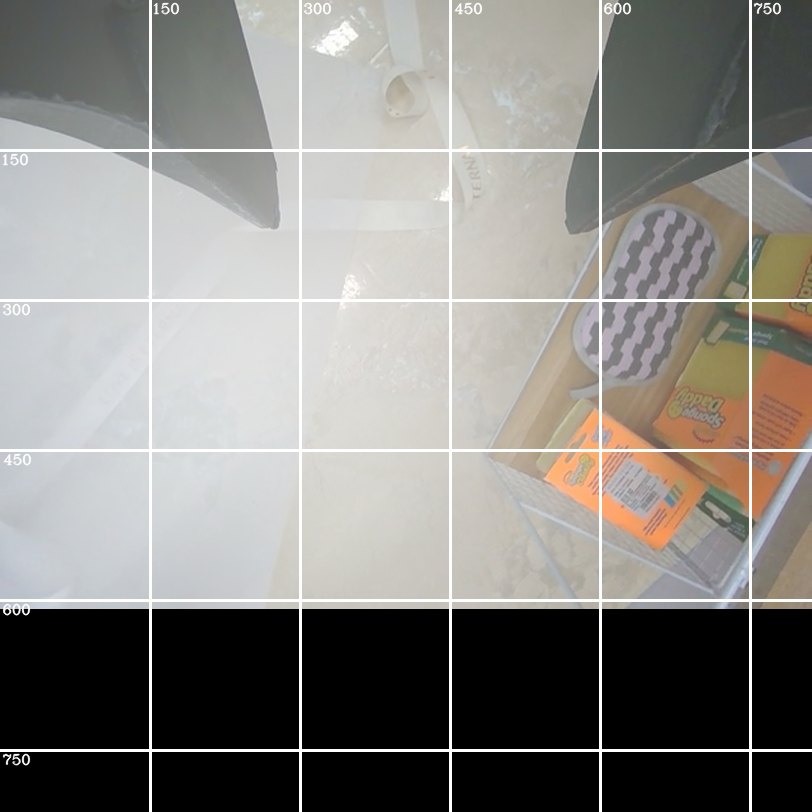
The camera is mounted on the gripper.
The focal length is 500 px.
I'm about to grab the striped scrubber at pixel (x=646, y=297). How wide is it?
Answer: 0.079 m.
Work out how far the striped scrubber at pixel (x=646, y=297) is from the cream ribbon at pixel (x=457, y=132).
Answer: 0.206 m.
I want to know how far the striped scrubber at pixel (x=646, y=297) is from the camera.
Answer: 0.405 m.
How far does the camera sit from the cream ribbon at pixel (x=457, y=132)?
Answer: 0.399 m.
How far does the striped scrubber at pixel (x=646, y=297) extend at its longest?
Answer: 0.170 m.
